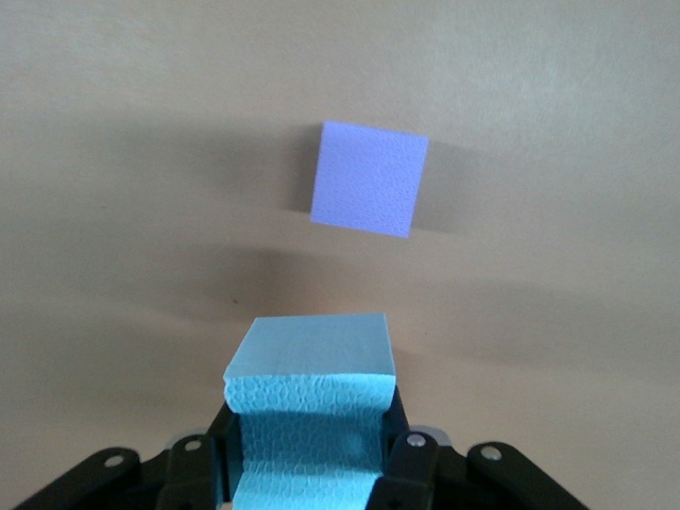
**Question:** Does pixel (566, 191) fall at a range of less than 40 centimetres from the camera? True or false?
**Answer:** True.

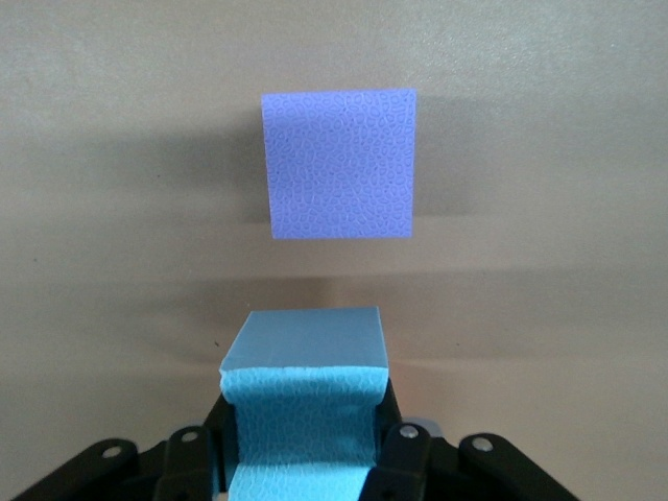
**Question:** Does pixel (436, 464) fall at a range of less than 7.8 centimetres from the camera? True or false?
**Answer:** False.

